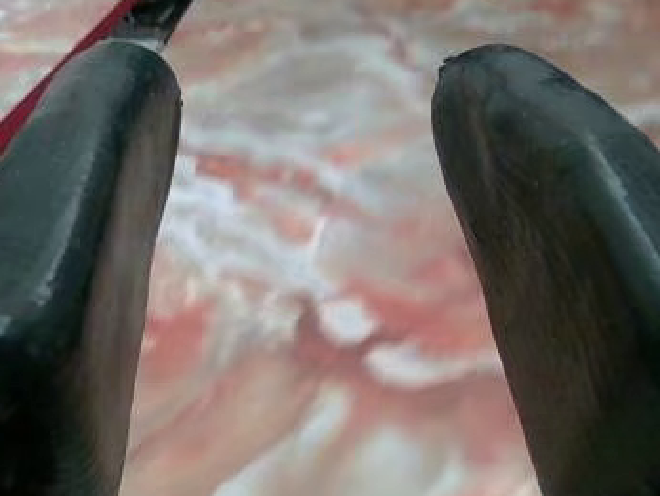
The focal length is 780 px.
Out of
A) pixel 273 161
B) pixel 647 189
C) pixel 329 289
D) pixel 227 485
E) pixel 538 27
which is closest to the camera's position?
pixel 647 189

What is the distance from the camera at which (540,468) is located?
0.255ft

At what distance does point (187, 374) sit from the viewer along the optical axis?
0.960 ft

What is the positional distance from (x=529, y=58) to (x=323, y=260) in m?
0.28

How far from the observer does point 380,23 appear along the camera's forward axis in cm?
69.8

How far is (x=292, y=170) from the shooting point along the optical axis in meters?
0.43

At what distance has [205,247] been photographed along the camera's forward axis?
1.201ft

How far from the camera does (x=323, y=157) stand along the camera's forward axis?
44.9 centimetres

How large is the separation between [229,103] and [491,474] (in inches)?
13.25

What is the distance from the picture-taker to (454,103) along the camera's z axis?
0.301 ft

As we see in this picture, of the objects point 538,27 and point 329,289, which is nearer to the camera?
point 329,289

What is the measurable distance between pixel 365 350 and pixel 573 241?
0.803 feet

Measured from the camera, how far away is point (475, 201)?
0.09 metres

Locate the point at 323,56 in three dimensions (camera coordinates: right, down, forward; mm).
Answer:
(-6, -156, 613)

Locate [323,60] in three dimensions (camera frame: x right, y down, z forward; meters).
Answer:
(-0.006, -0.150, 0.603)

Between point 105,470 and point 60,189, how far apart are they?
0.087ft

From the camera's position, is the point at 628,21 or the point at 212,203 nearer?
the point at 212,203

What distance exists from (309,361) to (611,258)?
9.65 inches

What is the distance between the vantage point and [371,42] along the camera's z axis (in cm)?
64.5

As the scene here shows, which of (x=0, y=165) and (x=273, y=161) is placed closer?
(x=0, y=165)

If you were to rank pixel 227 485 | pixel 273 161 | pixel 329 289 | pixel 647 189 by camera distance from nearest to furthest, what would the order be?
pixel 647 189 → pixel 227 485 → pixel 329 289 → pixel 273 161

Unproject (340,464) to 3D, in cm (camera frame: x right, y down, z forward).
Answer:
(0.3, 7.0, 25.9)

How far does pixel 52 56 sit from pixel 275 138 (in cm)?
29.9
